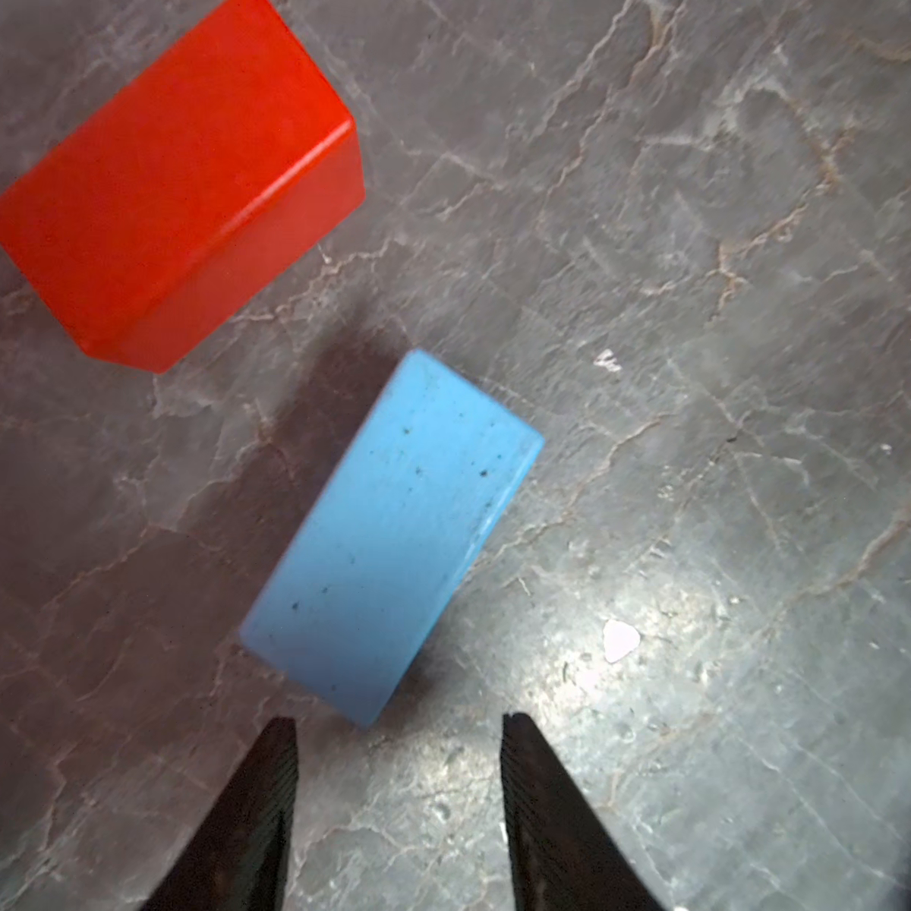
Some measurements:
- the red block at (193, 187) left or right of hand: Left
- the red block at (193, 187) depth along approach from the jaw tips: 3cm
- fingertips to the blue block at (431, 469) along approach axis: 2cm
